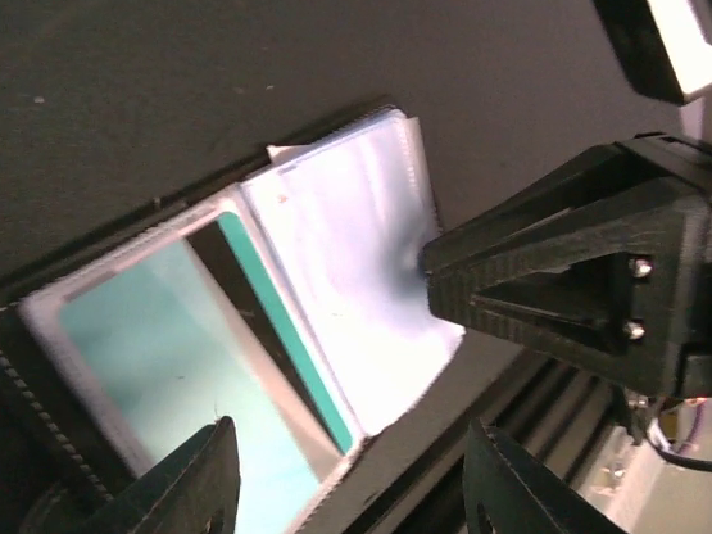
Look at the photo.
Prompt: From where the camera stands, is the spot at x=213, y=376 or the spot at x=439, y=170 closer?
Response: spot at x=213, y=376

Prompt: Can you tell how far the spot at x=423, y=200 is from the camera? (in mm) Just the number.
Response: 196

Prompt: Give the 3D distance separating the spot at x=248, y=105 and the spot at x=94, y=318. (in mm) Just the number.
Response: 79

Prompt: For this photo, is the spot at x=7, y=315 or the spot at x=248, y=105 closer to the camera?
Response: spot at x=7, y=315

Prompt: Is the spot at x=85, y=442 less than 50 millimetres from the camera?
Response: No.

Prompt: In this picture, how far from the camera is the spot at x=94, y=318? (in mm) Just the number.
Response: 112

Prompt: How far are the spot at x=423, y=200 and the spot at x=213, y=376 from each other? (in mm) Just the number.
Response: 106

